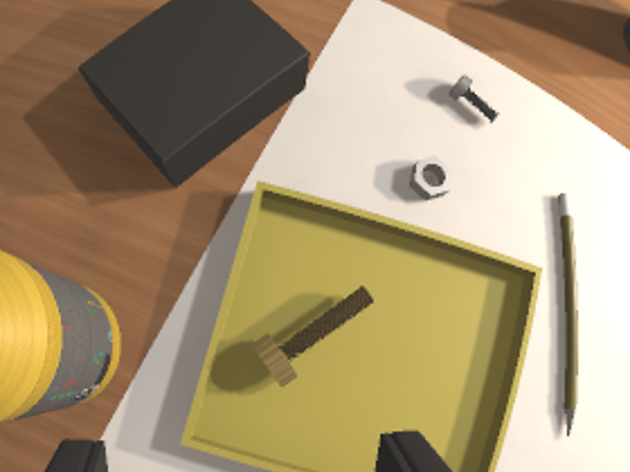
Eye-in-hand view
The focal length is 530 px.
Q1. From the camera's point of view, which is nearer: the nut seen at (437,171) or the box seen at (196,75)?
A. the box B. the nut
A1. A. the box

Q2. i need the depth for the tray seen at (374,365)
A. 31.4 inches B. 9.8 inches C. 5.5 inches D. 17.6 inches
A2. B. 9.8 inches

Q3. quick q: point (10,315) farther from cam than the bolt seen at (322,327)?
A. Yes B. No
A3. B. No

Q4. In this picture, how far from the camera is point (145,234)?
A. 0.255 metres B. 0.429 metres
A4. A. 0.255 metres

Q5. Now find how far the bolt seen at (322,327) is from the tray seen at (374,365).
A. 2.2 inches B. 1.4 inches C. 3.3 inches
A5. B. 1.4 inches

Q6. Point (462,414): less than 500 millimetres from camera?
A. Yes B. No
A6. A. Yes

